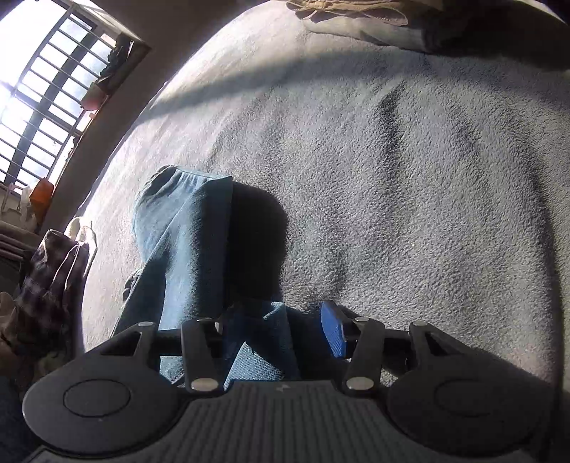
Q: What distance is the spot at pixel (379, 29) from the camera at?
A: 7.3 in
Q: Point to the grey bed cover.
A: (410, 178)
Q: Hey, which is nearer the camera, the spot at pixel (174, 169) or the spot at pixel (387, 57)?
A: The spot at pixel (387, 57)
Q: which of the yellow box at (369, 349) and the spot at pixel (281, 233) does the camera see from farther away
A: I don't see the yellow box anywhere in the frame.
